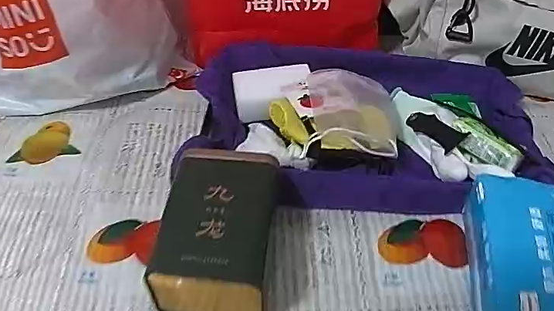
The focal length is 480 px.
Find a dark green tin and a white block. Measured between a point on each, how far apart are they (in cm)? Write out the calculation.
Dark green tin: pixel (214, 239), depth ≈ 31.7 cm
White block: pixel (272, 85), depth ≈ 46.9 cm
Gap across the image ≈ 14.3 cm
Depth gap = 46.9 - 31.7 = 15.2 cm
Total distance = √(gap across the image² + depth gap²) = √(14.3² + 15.2²) = 20.9 cm
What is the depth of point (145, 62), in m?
0.501
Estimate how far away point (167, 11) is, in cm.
51.8
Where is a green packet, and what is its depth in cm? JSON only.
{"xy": [492, 147], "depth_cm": 40.3}
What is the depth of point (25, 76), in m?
0.449
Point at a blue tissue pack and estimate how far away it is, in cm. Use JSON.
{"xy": [527, 262], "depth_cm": 30.5}
